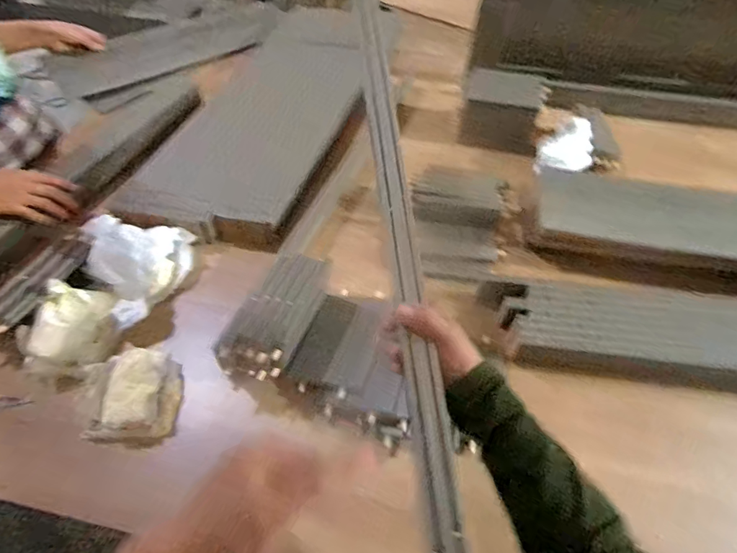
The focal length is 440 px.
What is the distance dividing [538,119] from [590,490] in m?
0.792

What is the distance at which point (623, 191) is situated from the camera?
85.0 cm

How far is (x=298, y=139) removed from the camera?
91.9 centimetres

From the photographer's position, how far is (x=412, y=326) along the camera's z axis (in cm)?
40.1

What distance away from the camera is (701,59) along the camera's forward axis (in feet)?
3.547

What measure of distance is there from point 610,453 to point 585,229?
0.422 m

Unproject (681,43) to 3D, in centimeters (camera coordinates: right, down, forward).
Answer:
(76.5, -56.9, 107.5)

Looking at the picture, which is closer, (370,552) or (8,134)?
(370,552)

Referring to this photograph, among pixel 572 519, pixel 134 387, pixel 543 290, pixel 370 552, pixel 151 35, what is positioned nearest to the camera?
pixel 572 519

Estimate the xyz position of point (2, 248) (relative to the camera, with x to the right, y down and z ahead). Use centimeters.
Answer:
(-60.3, -4.7, 72.6)

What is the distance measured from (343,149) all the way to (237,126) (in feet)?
0.687

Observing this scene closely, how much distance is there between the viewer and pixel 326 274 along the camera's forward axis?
66.0 centimetres

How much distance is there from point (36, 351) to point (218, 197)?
1.255 feet

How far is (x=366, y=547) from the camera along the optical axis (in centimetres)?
50.4

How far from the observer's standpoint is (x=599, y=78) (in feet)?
3.839

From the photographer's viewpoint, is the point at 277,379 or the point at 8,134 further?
the point at 8,134

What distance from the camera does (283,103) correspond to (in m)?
0.894

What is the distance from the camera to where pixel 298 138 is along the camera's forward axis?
3.016 ft

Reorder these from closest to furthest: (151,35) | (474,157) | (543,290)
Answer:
(543,290)
(474,157)
(151,35)

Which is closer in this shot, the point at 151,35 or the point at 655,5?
the point at 655,5

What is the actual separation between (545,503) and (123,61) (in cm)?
143.5

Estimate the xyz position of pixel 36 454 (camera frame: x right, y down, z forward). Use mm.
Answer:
(-416, 223, 551)

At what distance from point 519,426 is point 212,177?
69.6cm
